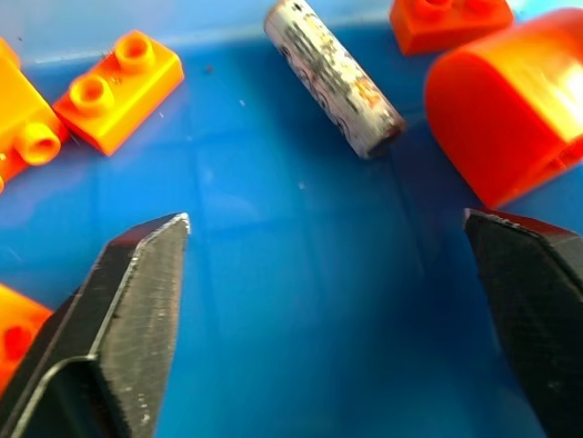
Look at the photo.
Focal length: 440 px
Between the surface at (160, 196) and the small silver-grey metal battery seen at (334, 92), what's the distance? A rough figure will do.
0.05m

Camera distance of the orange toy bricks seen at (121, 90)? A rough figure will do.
0.11m

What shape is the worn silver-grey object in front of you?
A thin cylinder

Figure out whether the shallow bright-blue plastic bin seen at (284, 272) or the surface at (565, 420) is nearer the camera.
The surface at (565, 420)

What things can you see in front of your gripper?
There are several orange toy bricks, a rounded orange-red piece and a worn, battery-like cylinder in a blue bin.

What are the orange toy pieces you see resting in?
A blue plastic bin

